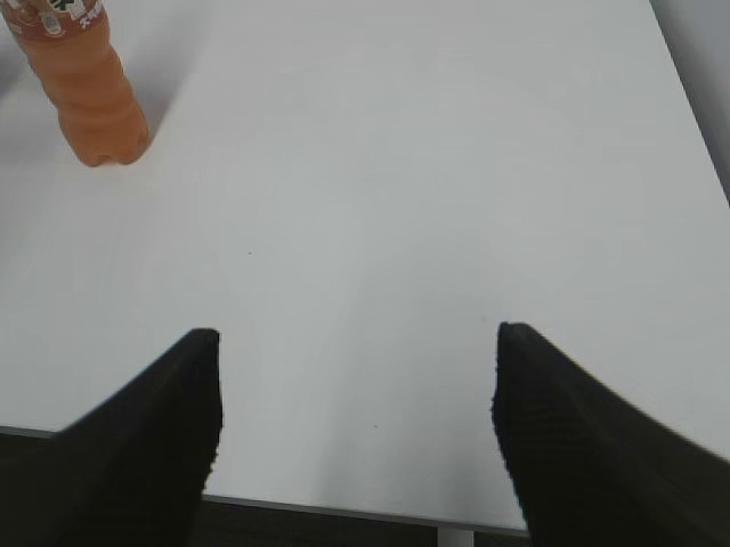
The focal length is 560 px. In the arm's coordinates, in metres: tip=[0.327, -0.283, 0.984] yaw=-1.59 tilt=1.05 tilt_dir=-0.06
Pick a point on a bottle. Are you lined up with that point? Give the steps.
Bottle: pixel (62, 34)
Spot straight below the gripper: (330, 545)
Offset right in the image ≈ -0.163 m
Offset up in the image ≈ 0.245 m
Image right, in the arm's axes = (cos(yaw), sin(yaw)) = (cos(-1.59), sin(-1.59)) = (-0.019, -1.000)
Image up, in the arm's axes = (-sin(yaw), cos(yaw)) = (1.000, -0.019)
Move = offset right × image right + offset up × image up = -0.163 × (-0.019, -1.000) + 0.245 × (1.000, -0.019) = (0.248, 0.158) m
Target = tip + move = (0.327, -0.283) + (0.248, 0.158) = (0.575, -0.125) m
Length of the move = √(0.248² + 0.158²) = 0.294 m
Lined up (within 0.02 m)? 0.294 ≥ 0.02, so no
